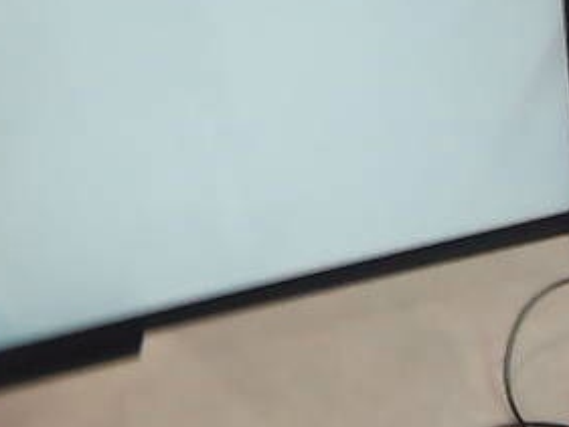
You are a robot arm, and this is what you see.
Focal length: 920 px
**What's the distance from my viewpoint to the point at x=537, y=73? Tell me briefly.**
It's 0.521 m away.

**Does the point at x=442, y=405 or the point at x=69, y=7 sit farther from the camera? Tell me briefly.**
It would be the point at x=442, y=405.

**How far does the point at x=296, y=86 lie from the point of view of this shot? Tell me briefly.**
The camera is 0.508 m from the point at x=296, y=86.

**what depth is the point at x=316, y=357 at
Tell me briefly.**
Depth: 1.601 m.

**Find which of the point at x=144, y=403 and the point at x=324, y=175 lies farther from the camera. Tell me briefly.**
It would be the point at x=144, y=403.

